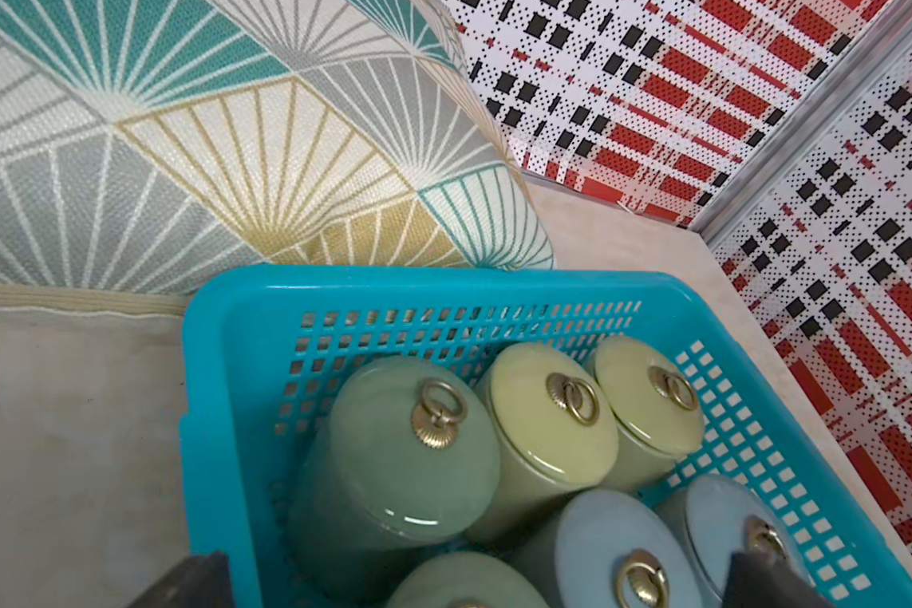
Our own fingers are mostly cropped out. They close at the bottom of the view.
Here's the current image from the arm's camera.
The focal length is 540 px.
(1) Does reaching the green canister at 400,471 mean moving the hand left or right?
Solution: Left.
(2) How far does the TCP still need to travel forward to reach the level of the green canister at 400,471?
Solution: Around 94 mm.
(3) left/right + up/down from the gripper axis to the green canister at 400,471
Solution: Left by 29 mm / down by 70 mm.
